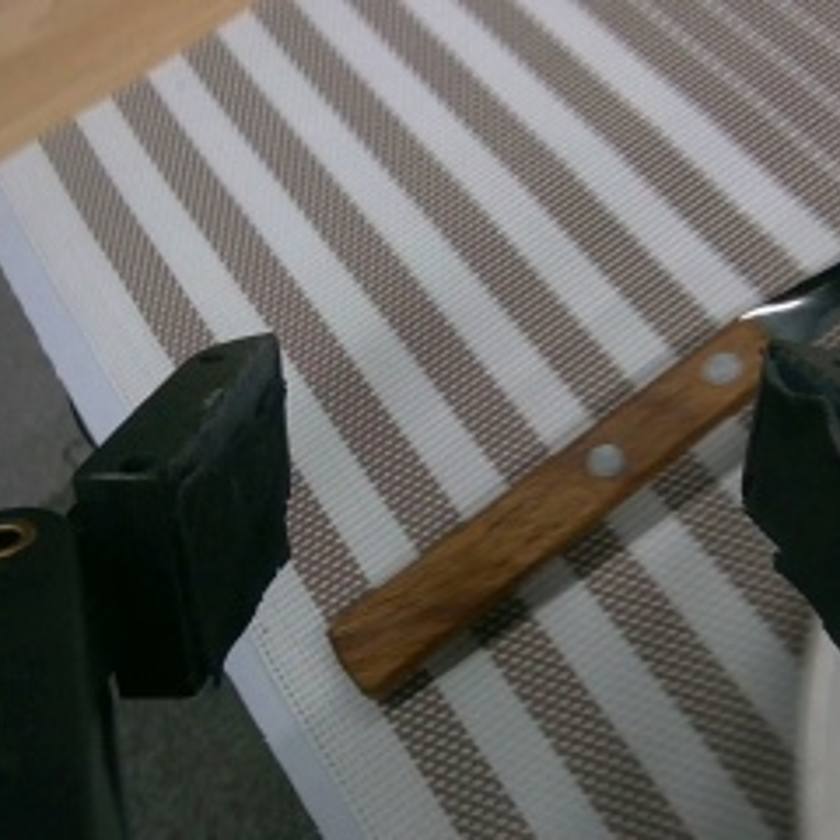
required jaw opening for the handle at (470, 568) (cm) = 1.5
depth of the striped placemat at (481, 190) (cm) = 18.5
